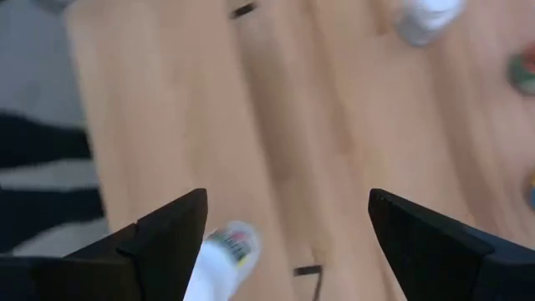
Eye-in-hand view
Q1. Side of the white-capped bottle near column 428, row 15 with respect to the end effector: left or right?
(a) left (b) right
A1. (b)

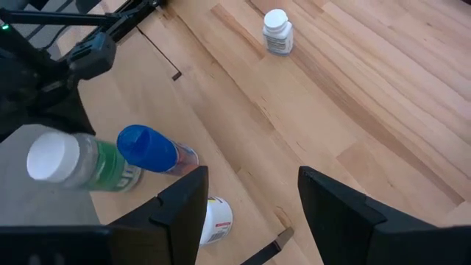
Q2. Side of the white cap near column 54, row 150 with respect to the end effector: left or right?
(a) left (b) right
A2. (a)

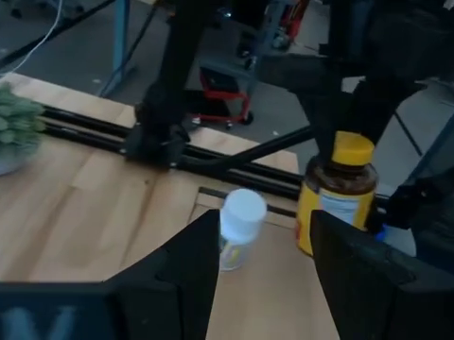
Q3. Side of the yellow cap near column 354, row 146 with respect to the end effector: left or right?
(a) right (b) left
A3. (a)

